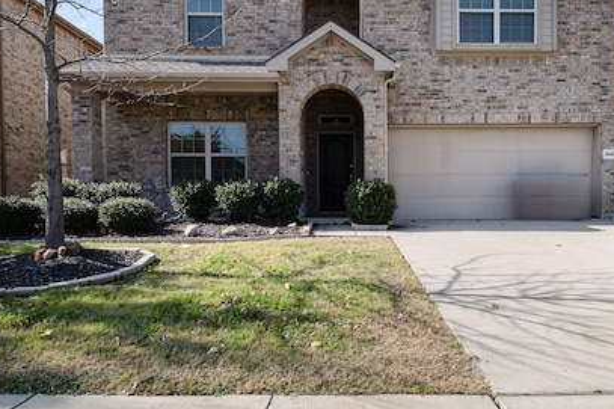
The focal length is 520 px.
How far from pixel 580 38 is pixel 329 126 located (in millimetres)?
6961

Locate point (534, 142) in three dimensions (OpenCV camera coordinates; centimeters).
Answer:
(605, -164, 1313)

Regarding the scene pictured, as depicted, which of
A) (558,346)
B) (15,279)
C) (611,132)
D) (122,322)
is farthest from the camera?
(611,132)

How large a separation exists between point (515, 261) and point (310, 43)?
693cm

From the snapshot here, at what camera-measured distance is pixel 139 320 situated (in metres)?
4.42

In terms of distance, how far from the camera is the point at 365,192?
11048mm

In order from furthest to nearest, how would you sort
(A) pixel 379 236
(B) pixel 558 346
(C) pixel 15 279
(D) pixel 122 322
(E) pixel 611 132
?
(E) pixel 611 132
(A) pixel 379 236
(C) pixel 15 279
(D) pixel 122 322
(B) pixel 558 346

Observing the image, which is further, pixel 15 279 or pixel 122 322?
pixel 15 279

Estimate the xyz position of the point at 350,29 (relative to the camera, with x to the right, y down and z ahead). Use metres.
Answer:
(1.28, -4.96, 14.65)

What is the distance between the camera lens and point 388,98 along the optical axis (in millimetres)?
13116

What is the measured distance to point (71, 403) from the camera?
3.08 meters

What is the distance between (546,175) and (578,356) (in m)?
10.8

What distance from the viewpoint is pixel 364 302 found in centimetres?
482

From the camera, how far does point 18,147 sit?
1653cm

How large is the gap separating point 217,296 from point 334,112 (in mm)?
9873

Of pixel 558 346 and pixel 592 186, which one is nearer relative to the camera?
pixel 558 346

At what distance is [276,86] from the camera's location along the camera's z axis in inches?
494

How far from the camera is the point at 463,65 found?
13.0 meters

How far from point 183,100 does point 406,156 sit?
19.7 feet

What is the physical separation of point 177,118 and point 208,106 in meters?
0.88

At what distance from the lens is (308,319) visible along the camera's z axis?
171 inches

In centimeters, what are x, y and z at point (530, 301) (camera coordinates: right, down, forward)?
(223, 96, 493)

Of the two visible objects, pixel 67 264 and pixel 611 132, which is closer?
pixel 67 264
